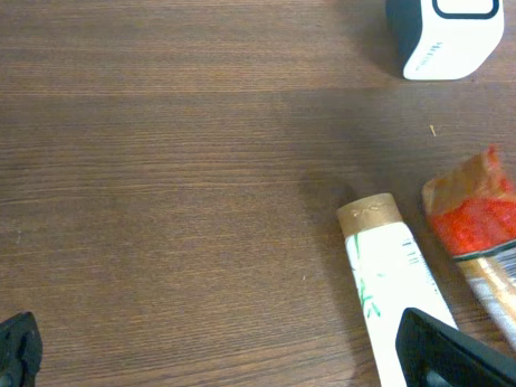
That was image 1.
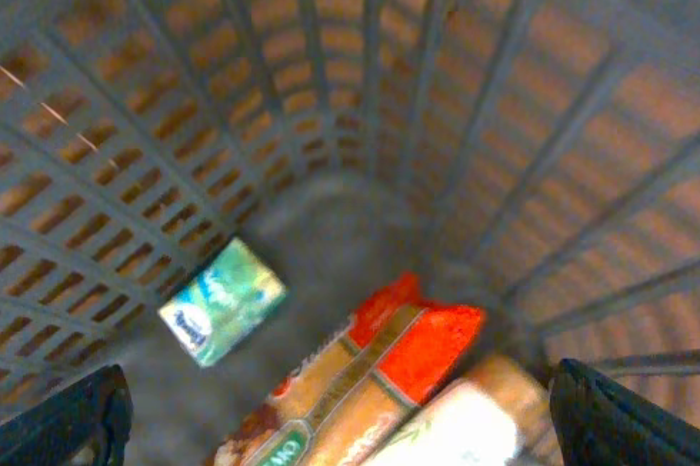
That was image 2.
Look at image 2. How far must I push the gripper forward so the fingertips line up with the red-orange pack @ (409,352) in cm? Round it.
Around 13 centimeters forward.
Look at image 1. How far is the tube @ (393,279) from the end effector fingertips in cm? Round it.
The tube @ (393,279) is 22 centimeters away.
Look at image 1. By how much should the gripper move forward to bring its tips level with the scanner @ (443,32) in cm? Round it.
About 32 centimeters along the axis.
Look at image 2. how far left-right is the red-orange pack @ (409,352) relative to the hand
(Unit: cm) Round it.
That's 4 centimeters to the right.
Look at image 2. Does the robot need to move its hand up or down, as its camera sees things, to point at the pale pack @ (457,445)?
Down, in its own frame.
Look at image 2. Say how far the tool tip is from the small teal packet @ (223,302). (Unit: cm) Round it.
approx 25 centimeters
